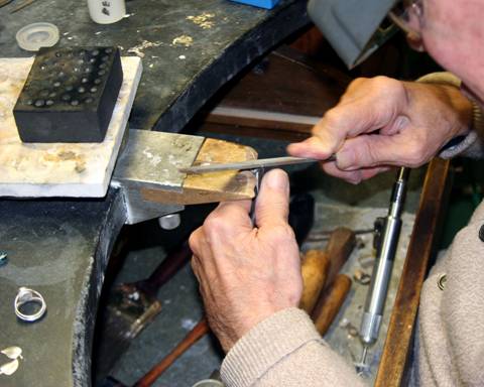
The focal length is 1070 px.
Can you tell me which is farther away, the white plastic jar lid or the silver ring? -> I think the white plastic jar lid.
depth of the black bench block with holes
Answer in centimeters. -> Roughly 78.3 cm.
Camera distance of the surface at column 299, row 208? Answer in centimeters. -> Estimated at 124.4 cm.
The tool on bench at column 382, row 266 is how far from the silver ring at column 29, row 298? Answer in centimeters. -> Approximately 40.4 cm.
